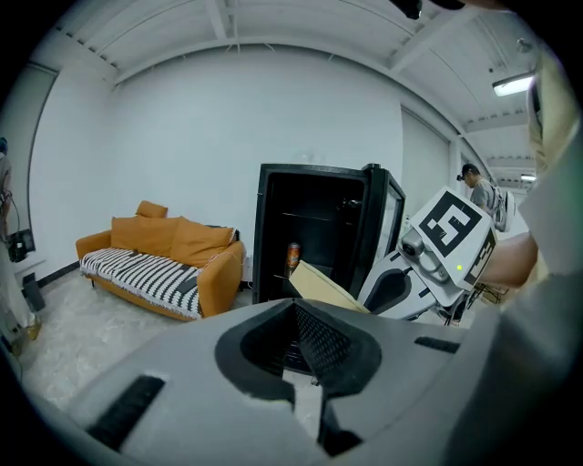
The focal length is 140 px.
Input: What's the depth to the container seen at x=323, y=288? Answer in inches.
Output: about 7.4 inches
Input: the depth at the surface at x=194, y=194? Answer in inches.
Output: about 41.9 inches
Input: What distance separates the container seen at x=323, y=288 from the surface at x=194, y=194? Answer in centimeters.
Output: about 134.4 centimeters
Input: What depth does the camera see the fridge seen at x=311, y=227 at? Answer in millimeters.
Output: about 690 millimeters
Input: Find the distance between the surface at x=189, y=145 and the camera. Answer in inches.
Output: about 37.5 inches
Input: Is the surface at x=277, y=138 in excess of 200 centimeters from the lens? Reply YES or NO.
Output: NO
